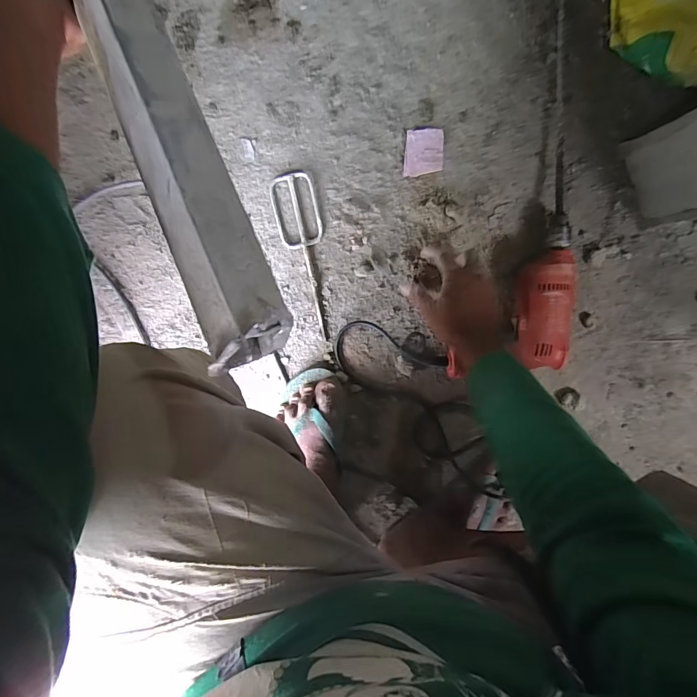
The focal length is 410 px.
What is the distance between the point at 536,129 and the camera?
58.2cm

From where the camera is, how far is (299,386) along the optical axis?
23.51 inches

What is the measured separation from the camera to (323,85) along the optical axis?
56.4 cm

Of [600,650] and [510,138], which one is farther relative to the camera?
[510,138]

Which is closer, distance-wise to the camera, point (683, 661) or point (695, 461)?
point (683, 661)

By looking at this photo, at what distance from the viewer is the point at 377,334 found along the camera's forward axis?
2.017 feet

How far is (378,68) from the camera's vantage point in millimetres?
565

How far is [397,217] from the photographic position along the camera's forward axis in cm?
59.3

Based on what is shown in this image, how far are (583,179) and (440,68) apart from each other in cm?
25.9

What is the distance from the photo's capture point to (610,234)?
0.597 m

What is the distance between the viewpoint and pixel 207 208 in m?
0.164

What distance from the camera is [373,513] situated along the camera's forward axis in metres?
0.651

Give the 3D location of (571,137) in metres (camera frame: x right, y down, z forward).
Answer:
(0.322, -0.305, 0.588)

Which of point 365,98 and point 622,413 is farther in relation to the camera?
point 622,413

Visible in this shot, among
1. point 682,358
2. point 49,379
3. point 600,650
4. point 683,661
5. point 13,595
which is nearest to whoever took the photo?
point 13,595

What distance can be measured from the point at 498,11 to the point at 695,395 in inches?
25.16

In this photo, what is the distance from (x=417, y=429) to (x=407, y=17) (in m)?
0.587

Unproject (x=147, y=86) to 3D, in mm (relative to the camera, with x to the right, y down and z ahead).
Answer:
(-84, -109, 170)

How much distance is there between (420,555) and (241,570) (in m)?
0.364

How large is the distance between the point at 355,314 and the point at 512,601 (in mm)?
395

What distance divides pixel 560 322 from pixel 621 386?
0.181m

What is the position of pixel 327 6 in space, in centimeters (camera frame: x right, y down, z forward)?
(-2.8, -46.4, 55.2)

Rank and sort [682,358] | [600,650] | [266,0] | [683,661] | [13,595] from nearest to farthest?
[13,595], [683,661], [600,650], [266,0], [682,358]
